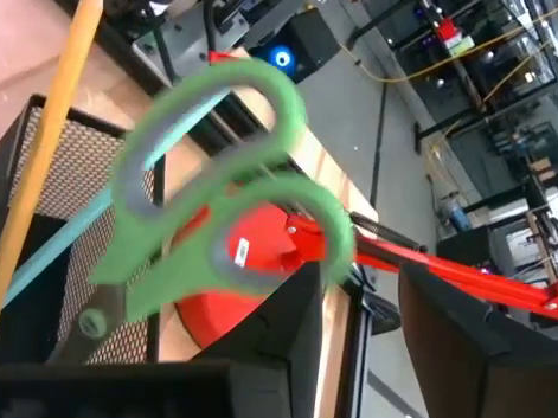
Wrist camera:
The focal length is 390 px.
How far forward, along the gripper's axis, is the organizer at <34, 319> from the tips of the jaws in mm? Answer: 63
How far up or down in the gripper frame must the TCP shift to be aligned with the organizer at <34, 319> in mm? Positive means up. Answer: -63
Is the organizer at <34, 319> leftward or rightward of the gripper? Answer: left
